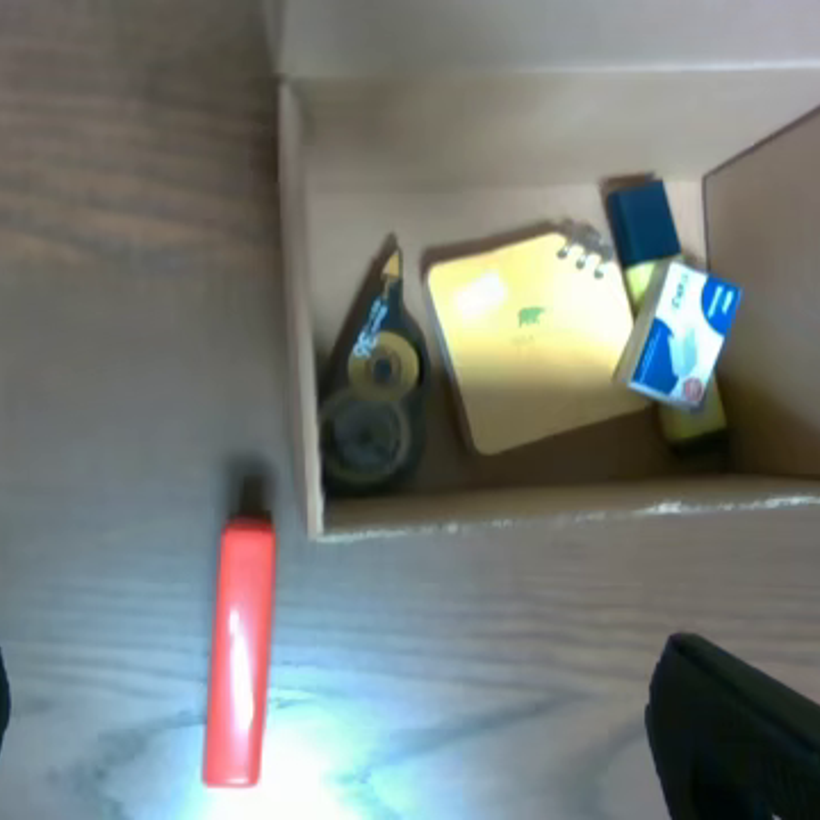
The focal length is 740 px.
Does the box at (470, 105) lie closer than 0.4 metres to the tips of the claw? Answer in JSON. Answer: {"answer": true}
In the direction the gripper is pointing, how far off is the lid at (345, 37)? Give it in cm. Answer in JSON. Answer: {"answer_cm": 17.3}
